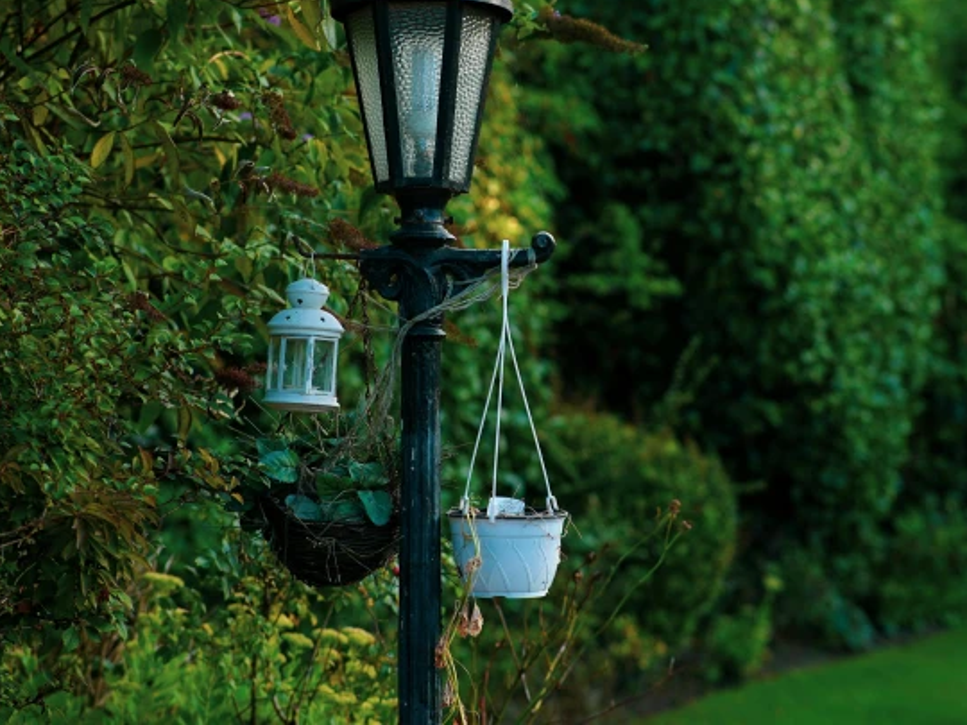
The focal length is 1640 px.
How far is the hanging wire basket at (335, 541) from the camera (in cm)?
369.5
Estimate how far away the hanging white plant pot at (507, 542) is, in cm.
349.4
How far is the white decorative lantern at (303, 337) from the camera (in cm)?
367.4
